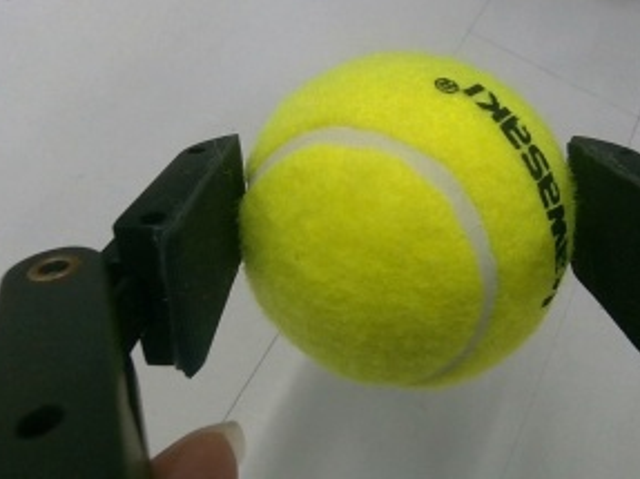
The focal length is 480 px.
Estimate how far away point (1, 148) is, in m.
0.189
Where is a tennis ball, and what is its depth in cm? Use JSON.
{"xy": [406, 206], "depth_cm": 8.3}
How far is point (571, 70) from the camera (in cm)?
24.0
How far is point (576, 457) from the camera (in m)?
0.167
